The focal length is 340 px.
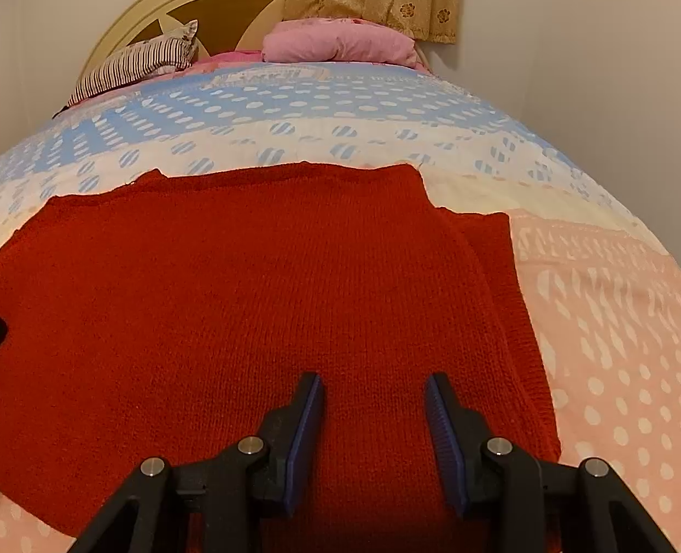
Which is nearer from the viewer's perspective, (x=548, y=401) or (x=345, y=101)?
(x=548, y=401)

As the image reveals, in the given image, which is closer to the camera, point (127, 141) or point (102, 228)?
point (102, 228)

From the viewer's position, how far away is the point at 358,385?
0.114m

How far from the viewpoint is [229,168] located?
0.953ft

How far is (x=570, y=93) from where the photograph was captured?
115.4 cm

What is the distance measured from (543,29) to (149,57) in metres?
1.916

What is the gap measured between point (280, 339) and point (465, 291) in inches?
3.35

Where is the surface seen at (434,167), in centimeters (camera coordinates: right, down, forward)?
(8.5, -10.2, 29.2)

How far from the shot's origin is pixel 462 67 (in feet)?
4.768

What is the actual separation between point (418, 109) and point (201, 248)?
17.22 inches

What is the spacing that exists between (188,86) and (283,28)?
0.699 metres

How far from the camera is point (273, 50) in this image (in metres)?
0.933

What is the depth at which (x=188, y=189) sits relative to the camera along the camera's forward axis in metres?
0.241

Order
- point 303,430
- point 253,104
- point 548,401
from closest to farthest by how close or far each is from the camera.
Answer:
point 303,430, point 548,401, point 253,104

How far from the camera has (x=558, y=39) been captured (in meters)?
1.106

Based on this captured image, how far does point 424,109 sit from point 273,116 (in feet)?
0.791

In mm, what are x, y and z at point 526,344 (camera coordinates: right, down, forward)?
(82, 30, 131)

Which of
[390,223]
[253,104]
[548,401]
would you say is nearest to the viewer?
[548,401]

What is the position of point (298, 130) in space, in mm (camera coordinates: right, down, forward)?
(-50, -167, 360)

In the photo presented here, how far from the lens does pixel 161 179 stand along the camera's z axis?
24.9 cm

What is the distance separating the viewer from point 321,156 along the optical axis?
11.92 inches

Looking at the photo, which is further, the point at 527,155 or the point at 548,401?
the point at 527,155

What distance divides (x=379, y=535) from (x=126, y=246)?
0.208 metres
